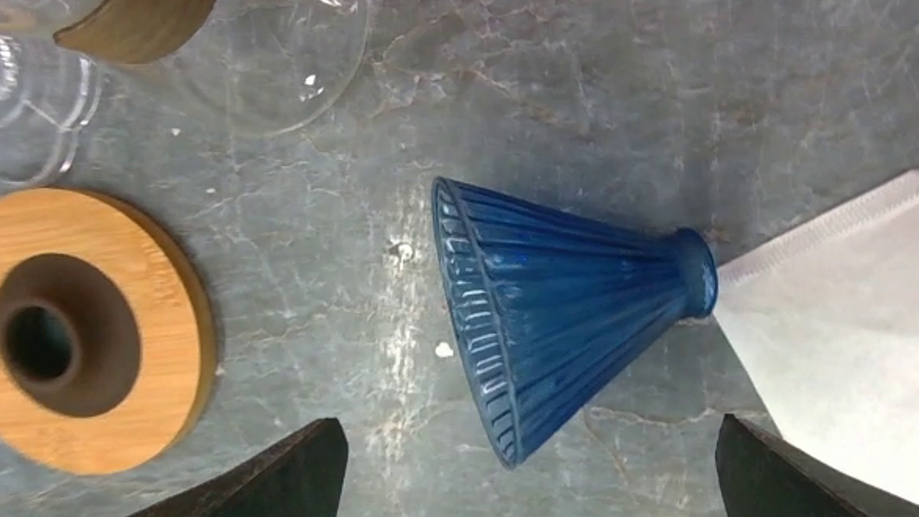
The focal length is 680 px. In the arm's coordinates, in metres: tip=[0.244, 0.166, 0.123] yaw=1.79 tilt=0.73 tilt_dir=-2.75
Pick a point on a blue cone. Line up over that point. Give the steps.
Blue cone: pixel (571, 287)
Where the gripper would land: (555, 389)
Gap right in the image ~ 0.003 m
Gap up in the image ~ 0.029 m
Image right, in the arm's axes = (cos(yaw), sin(yaw)) = (cos(1.79), sin(1.79)) = (-0.217, 0.976)
Image up, in the arm's axes = (-sin(yaw), cos(yaw)) = (-0.976, -0.217)
Move = gap right * image right + gap up * image up = 0.003 * (-0.217, 0.976) + 0.029 * (-0.976, -0.217) = (-0.029, -0.003) m
Target = tip + move = (0.244, 0.166) + (-0.029, -0.003) = (0.215, 0.163) m
Distance to move = sqrt((-0.029)**2 + (-0.003)**2) = 0.029 m
Lined up already (within 0.02 m)? 0.029 >= 0.02, so no
